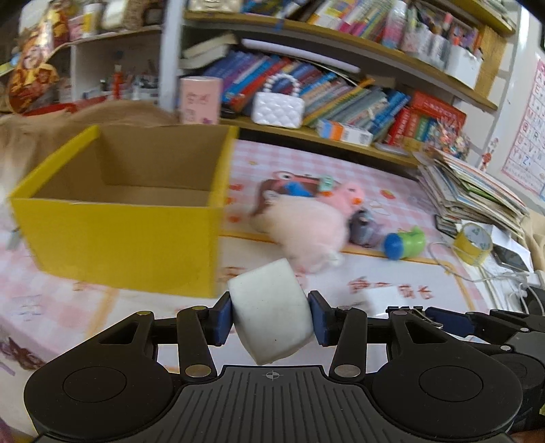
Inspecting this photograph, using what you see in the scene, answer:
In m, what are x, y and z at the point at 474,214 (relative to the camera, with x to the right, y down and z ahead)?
(0.485, -0.049, 0.475)

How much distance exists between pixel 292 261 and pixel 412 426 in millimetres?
293

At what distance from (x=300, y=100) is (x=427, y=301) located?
544 mm

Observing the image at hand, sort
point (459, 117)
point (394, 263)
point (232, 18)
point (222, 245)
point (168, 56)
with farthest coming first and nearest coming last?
point (459, 117)
point (168, 56)
point (232, 18)
point (394, 263)
point (222, 245)

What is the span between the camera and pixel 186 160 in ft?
1.233

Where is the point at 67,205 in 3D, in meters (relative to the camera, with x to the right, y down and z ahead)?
(-0.182, -0.025, 0.168)

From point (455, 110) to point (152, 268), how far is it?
2.977 ft

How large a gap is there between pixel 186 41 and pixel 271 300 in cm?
70.7

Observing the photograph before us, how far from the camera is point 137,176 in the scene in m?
0.383

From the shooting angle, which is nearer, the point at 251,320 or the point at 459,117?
the point at 251,320

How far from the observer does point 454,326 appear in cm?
17.5

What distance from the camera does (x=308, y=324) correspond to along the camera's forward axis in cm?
12.5

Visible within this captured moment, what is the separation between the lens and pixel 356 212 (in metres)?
0.371

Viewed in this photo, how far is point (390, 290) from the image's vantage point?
0.280 metres

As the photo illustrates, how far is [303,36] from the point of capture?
531 millimetres

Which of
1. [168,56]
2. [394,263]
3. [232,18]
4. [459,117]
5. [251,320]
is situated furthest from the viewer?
[459,117]

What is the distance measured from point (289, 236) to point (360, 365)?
0.793 feet

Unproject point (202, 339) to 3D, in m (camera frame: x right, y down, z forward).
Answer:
(-0.024, 0.034, 0.076)

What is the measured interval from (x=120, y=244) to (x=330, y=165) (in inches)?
20.18

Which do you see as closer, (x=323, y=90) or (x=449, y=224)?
(x=449, y=224)

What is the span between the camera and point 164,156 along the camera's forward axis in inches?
14.43

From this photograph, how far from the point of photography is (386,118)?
2.091 ft

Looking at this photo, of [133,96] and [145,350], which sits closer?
[145,350]
